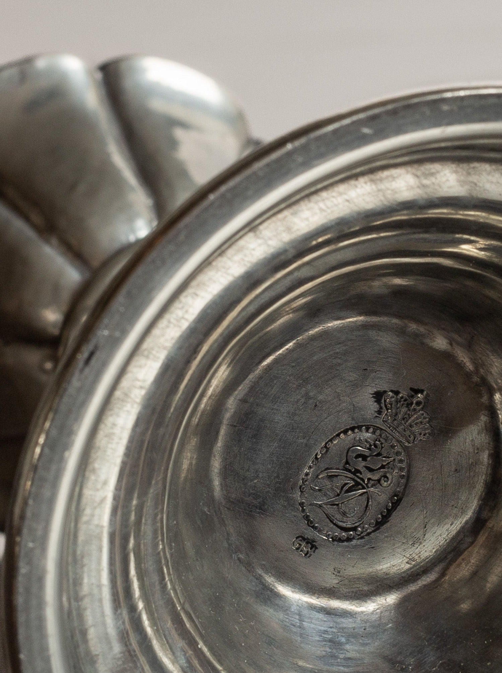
The hallmark stamp at <363, 469> measures 0.011 metres across.
The physical length of the hallmark stamp at <363, 469> comes to roughly 0.023 metres.
The distance from the camera to the hallmark stamp at <363, 469> is 0.122 metres.
